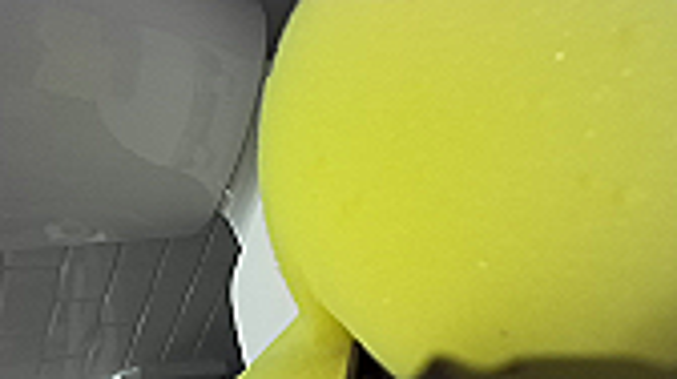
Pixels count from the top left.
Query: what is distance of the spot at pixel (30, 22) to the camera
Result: About 28.4 cm.
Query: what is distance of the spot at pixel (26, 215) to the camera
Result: About 34.7 cm.
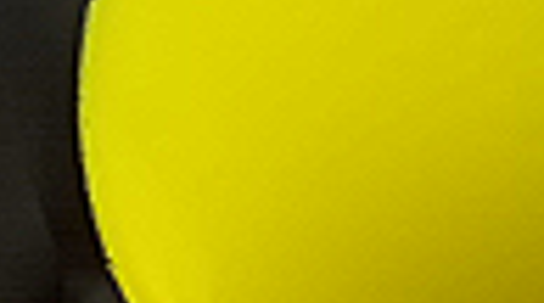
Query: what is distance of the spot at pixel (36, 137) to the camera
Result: About 26.9 cm.
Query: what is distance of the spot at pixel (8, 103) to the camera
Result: About 27.2 cm.
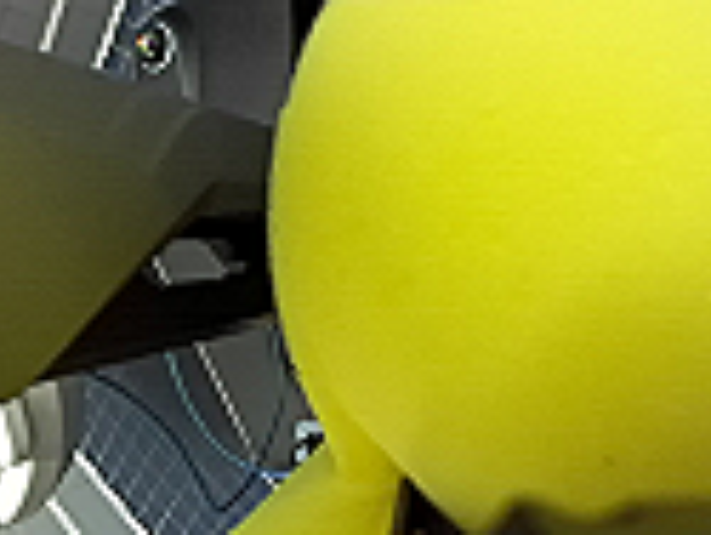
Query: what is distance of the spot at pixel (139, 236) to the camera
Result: About 12.5 cm.
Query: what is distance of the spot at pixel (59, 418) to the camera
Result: About 55.1 cm.
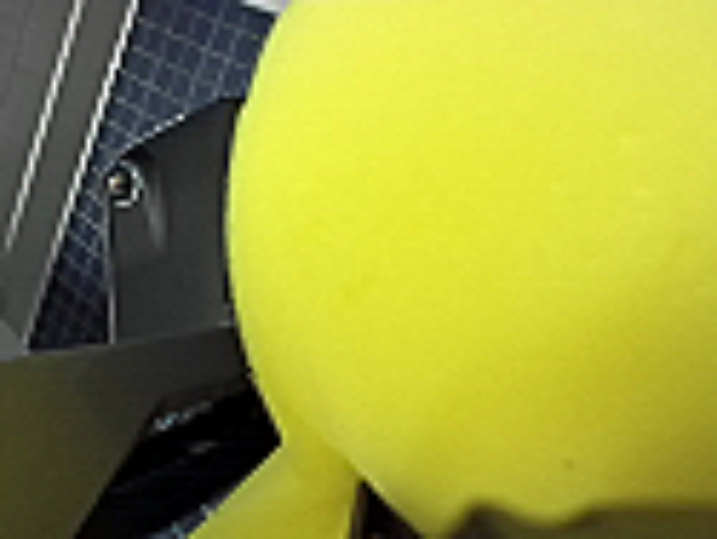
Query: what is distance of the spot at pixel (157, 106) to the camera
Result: About 93.9 cm.
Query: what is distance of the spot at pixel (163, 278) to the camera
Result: About 57.0 cm.
